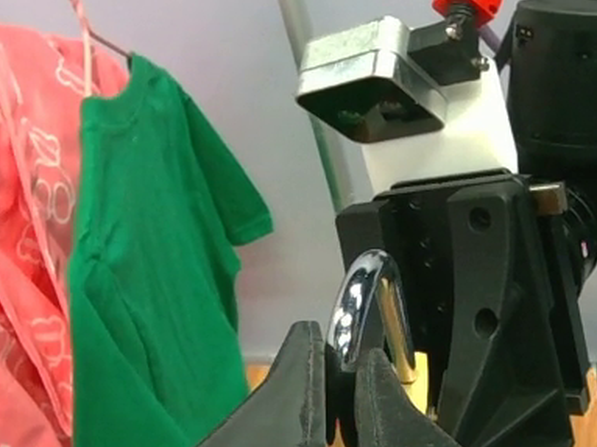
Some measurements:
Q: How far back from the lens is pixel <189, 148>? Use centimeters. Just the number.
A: 63.8
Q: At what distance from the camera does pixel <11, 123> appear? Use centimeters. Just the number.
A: 39.3
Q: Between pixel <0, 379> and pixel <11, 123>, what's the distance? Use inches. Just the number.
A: 5.6
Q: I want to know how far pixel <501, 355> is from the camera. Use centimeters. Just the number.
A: 19.7
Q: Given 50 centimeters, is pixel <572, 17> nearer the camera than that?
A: yes
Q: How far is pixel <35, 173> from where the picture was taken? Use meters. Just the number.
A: 0.397
